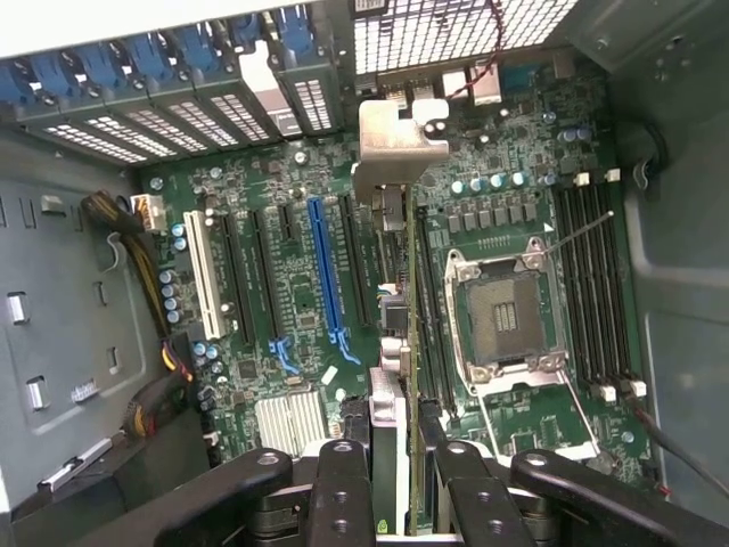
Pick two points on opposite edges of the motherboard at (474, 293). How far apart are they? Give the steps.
Real size ≈ 30.5 cm
Edges: (191, 341), (629, 268)
Apparent size = √((629 - 191)² + (341 - 268)²) = 444 px
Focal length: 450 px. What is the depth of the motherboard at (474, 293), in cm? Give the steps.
Depth = focal length · real size / apparent size = 450 · 30.5 / 444 = 30.9 cm
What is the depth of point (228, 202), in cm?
30.4
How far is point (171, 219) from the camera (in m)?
0.304
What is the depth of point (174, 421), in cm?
26.4
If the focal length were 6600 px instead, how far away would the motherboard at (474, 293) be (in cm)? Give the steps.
Depth = focal length · real size / apparent size = 6600 · 30.5 / 444 = 453.4 cm
